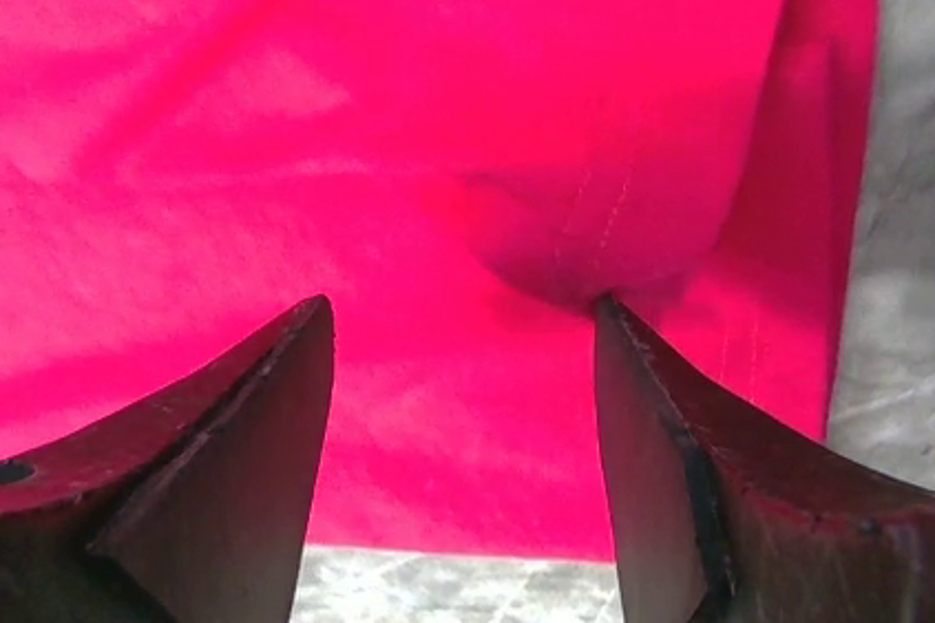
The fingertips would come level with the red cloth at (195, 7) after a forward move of 5.7cm.
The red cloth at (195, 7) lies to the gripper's left.
